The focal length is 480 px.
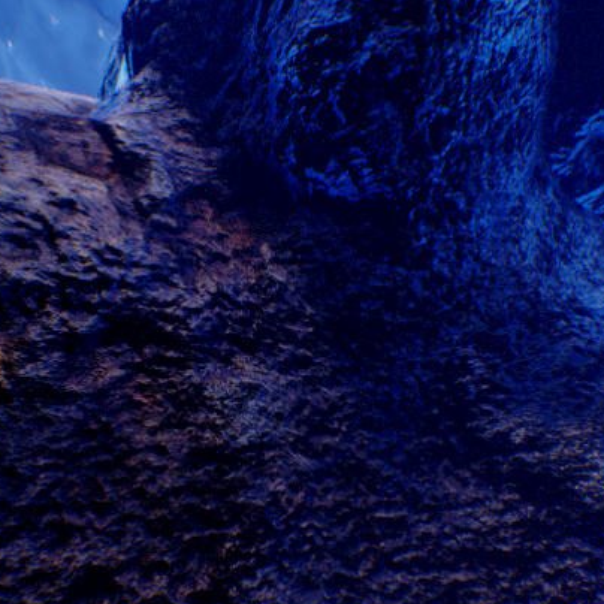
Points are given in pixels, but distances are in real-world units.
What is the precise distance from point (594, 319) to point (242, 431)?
2271 mm

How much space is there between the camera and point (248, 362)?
2.31 m

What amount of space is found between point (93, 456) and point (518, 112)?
273 cm

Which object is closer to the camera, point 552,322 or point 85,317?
point 85,317

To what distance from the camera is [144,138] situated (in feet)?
8.68

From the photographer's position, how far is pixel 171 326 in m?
2.14

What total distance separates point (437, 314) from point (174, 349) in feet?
4.74

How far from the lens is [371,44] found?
89.0 inches

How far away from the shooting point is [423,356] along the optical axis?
268 cm

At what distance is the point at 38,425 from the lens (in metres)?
1.67

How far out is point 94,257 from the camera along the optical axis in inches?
80.7

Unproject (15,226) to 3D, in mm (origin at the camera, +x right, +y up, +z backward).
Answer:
(-1153, 298, -1834)

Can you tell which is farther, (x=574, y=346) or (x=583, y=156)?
(x=583, y=156)

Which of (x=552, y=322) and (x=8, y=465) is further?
(x=552, y=322)

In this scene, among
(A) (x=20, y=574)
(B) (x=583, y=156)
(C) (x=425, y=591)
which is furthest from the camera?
(B) (x=583, y=156)

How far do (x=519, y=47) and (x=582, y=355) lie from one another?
65.0 inches

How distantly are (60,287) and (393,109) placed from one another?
1665 mm

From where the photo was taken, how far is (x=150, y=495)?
1872 mm

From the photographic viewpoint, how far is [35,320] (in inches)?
69.6

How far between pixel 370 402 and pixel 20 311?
5.66ft

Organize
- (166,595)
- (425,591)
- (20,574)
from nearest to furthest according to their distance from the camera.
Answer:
1. (20,574)
2. (166,595)
3. (425,591)

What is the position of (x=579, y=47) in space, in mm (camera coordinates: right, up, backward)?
(1425, 1308, -2914)

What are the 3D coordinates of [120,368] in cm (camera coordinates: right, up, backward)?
(-78, -29, -194)
